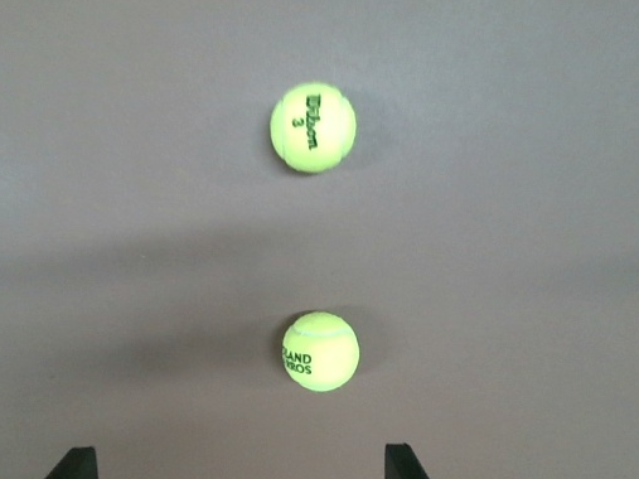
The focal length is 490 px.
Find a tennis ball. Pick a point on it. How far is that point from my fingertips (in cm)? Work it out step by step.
Where the fingertips would meet: at (241, 455), depth ≈ 16.4 cm
Tennis ball: at (314, 117), depth ≈ 36.0 cm
Forward = object depth − fingertip depth = 36.0 − 16.4 = 19.6 cm
Right of the fingertips ≈ 4.1 cm
Down from the fingertips ≈ -17.8 cm
Straight-line distance = √(forward² + right² + down²) = √(19.6² + 4.1² + (-17.8)²) = 26.8 cm
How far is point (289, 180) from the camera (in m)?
0.429
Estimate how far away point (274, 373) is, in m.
0.470
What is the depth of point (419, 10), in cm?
39.5
